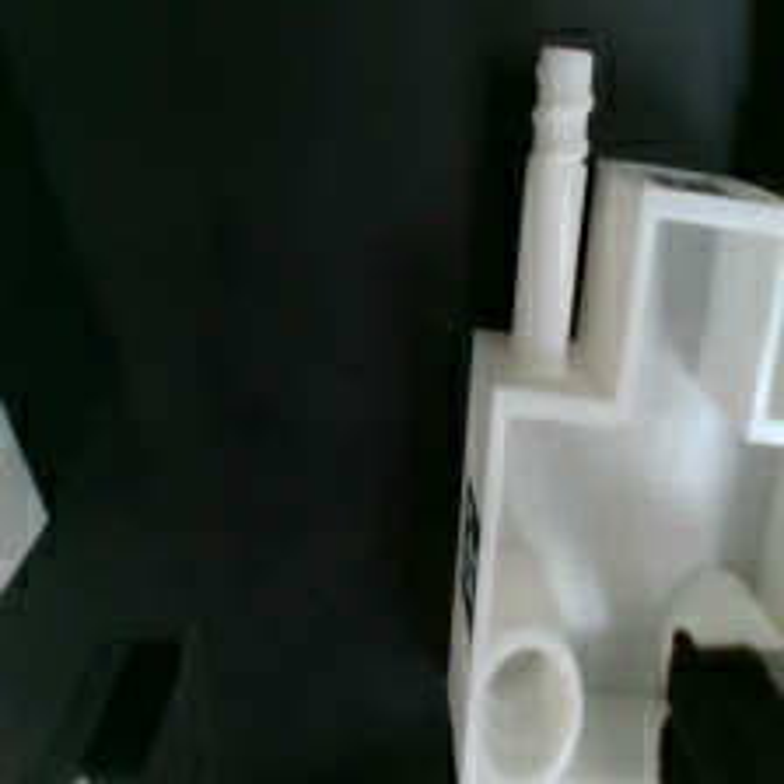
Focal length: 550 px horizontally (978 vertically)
width of the thin peg (centimeters) = 1.5
viewer distance to the thin peg (centimeters) = 13.8
